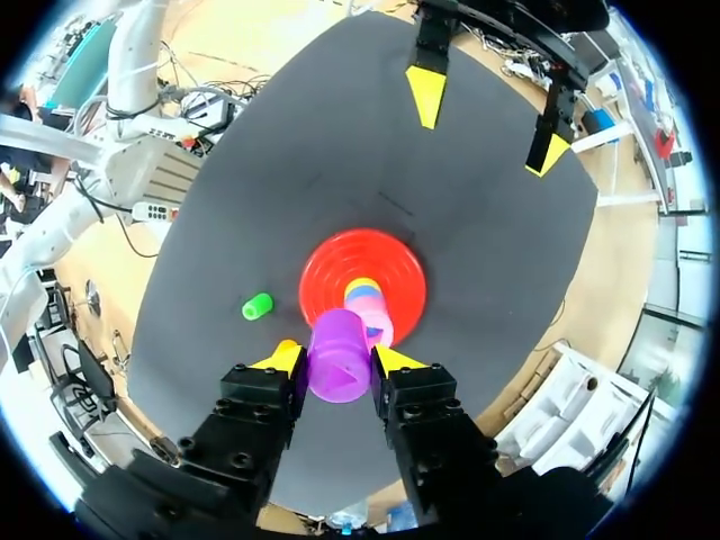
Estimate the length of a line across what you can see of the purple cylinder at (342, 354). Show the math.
Real size ≈ 2.8 cm
Opposite edges: (308, 356), (369, 354)
Size in pixels = √((369 - 308)² + (356 - 354)²) = 61 px
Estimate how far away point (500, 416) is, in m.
1.12
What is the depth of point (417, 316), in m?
0.30
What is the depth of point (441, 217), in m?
0.31
